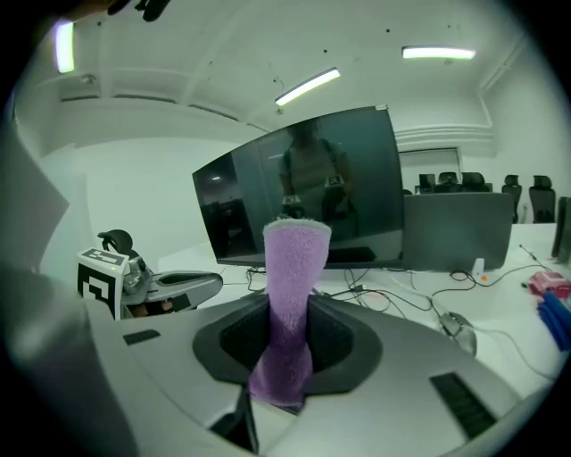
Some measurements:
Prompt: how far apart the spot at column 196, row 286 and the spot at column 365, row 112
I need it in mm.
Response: Approx. 427 mm

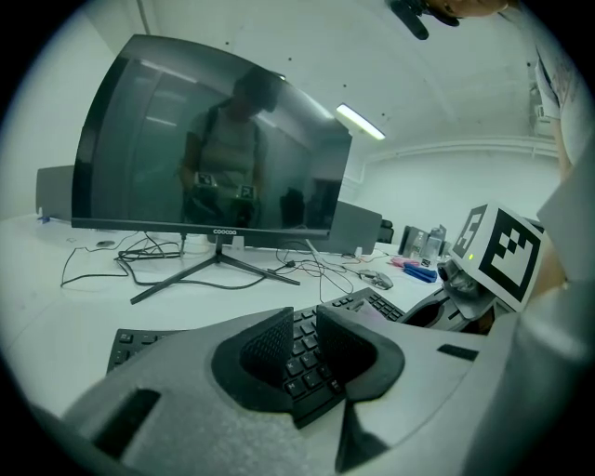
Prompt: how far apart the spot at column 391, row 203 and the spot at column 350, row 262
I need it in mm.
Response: Approx. 3181 mm

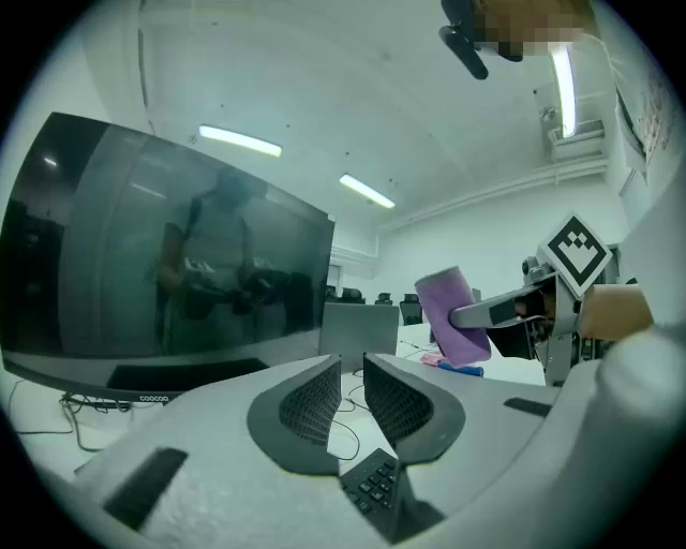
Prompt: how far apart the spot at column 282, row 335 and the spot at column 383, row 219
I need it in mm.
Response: Approx. 4289 mm

